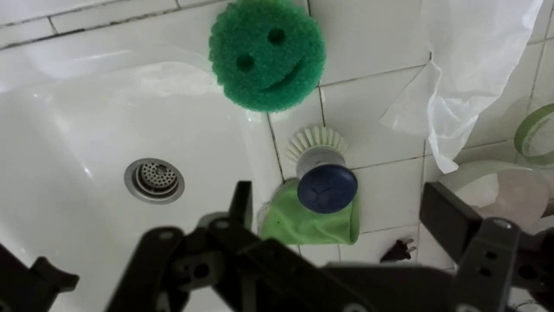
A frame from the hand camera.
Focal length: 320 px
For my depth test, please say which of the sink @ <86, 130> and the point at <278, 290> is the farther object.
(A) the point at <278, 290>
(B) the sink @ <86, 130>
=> B
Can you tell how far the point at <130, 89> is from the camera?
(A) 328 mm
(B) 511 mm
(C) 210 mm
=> B
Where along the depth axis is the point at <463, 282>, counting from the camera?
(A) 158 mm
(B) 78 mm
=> B
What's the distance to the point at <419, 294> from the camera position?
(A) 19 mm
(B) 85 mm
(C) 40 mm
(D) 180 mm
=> B
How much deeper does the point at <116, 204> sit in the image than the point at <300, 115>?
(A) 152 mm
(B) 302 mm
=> B
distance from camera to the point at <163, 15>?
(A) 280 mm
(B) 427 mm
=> A
